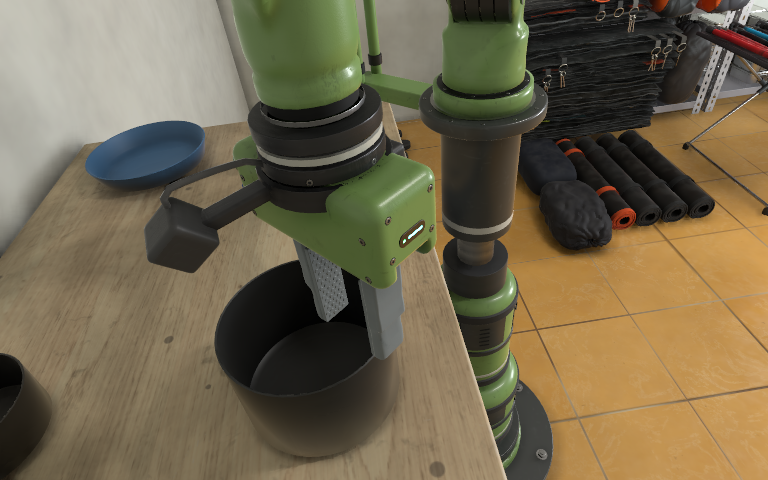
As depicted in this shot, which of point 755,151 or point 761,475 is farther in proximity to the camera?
point 755,151

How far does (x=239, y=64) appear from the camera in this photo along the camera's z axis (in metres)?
2.331

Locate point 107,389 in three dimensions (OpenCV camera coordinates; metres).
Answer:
(-0.281, 0.152, 0.479)

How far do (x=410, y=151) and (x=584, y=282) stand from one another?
1113 millimetres

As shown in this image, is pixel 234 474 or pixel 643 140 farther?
pixel 643 140

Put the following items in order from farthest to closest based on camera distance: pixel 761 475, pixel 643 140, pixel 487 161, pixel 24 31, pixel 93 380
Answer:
pixel 643 140 > pixel 761 475 > pixel 24 31 > pixel 487 161 > pixel 93 380

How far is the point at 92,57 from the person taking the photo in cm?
100.2

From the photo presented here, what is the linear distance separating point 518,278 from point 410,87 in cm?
108.3

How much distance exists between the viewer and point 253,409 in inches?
14.60

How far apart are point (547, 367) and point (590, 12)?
1471 millimetres

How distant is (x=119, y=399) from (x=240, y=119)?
1.986m

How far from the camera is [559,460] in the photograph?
117.6 cm

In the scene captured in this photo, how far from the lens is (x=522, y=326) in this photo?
4.906 feet

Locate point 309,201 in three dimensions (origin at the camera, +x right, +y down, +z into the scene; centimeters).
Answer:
(-3.4, -1.8, 21.7)

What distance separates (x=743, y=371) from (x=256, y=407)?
146.7 cm

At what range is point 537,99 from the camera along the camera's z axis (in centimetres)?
61.1

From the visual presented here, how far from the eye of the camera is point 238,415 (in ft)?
1.454

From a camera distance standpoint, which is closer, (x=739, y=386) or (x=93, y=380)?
(x=93, y=380)

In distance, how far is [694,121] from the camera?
233.7 centimetres

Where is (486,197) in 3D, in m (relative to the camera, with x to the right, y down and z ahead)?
(0.146, -0.061, 0.672)

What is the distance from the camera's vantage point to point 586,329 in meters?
1.464

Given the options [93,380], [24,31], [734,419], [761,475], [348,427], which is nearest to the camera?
[348,427]

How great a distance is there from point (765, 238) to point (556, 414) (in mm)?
1101
